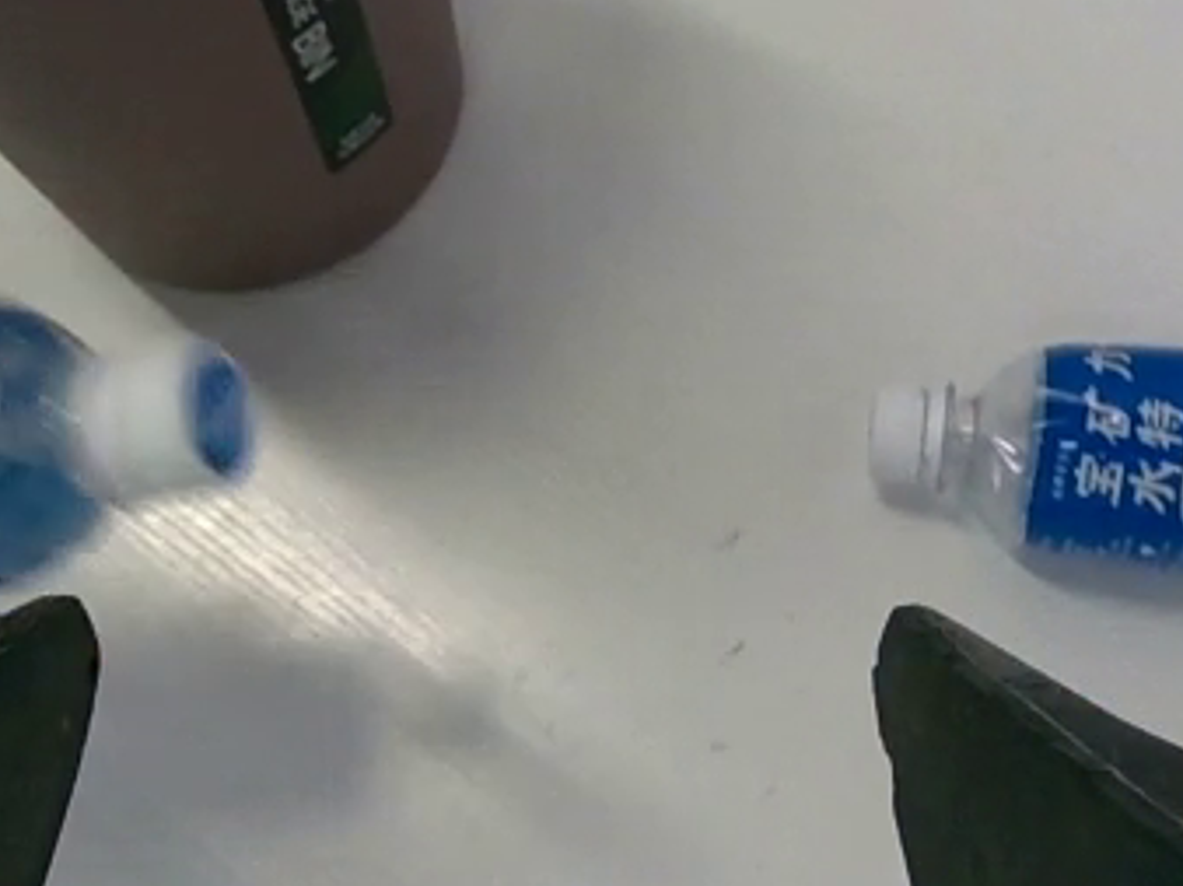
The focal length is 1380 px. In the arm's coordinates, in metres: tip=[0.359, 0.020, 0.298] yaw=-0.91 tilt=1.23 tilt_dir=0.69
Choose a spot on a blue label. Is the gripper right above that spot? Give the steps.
Blue label: at (1132, 464)
Going straight down, the gripper lands at: (589, 848)
Error right in the image ~ 0.152 m
Error up in the image ~ 0.096 m
Image right, in the arm's axes = (cos(yaw), sin(yaw)) = (cos(-0.91), sin(-0.91)) = (0.614, -0.790)
Image up, in the arm's axes = (-sin(yaw), cos(yaw)) = (0.790, 0.614)
Move = error right * image right + error up * image up = 0.152 * (0.614, -0.790) + 0.096 * (0.790, 0.614) = (0.169, -0.061) m
Goal = tip + move = (0.359, 0.020) + (0.169, -0.061) = (0.528, -0.041) m
Length of the move = sqrt(0.169**2 + (-0.061)**2) = 0.180 m
Lined up (within 0.02 m)? 0.180 >= 0.02, so no
